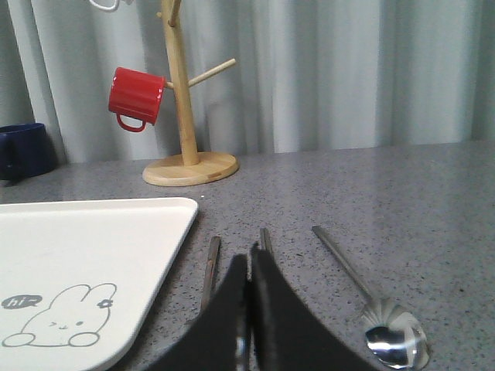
### From the middle of the image, which direction, right or left, should a sideways sweep go so that it meets the spoon located at (396, 338) on its way to the border?
(1) left
(2) right
2

### To tow the tray located at (85, 264) toward the nearer side edge of the picture, do you pull it right?
(1) no
(2) yes
1

